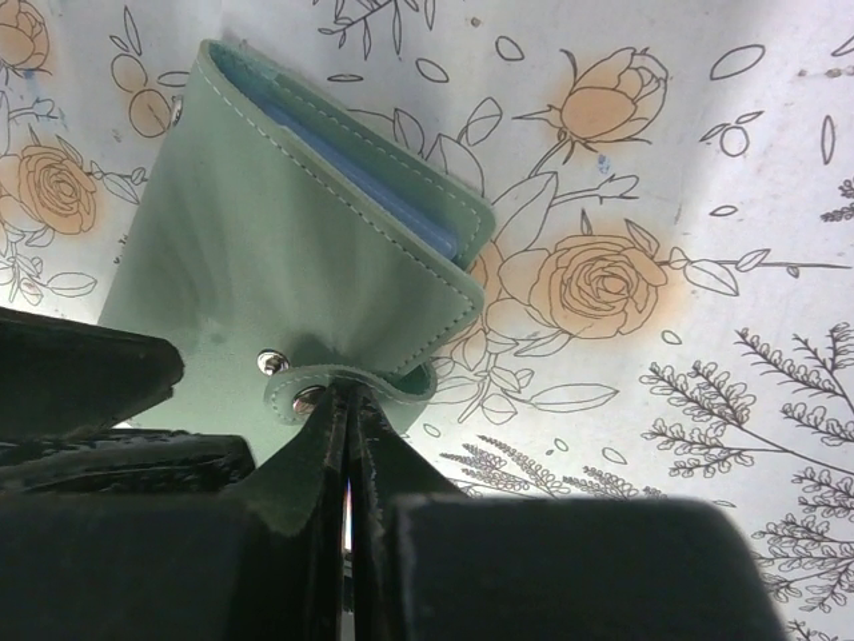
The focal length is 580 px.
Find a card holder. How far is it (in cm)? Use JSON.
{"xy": [278, 261], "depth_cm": 13.3}
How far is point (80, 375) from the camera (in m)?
0.127
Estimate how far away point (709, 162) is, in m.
0.110
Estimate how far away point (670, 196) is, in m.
0.115
